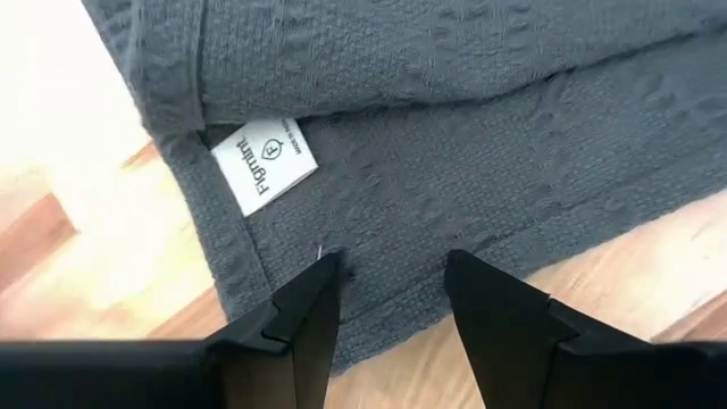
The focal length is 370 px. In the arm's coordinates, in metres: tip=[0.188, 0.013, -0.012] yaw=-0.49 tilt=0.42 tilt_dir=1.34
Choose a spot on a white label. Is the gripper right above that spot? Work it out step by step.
White label: at (264, 165)
Going straight down, the gripper lands at: (400, 270)
Offset right in the image ≈ -0.044 m
Offset up in the image ≈ 0.034 m
Image right, in the arm's axes = (cos(yaw), sin(yaw)) = (cos(-0.49), sin(-0.49)) = (0.882, -0.471)
Image up, in the arm's axes = (-sin(yaw), cos(yaw)) = (0.471, 0.882)
Move = offset right * image right + offset up * image up = -0.044 * (0.882, -0.471) + 0.034 * (0.471, 0.882) = (-0.023, 0.051) m
Target = tip + move = (0.188, 0.013) + (-0.023, 0.051) = (0.165, 0.064) m
Length of the move = sqrt((-0.023)^2 + 0.051^2) = 0.056 m
Lined up (within 0.02 m)? 0.056 >= 0.02, so no
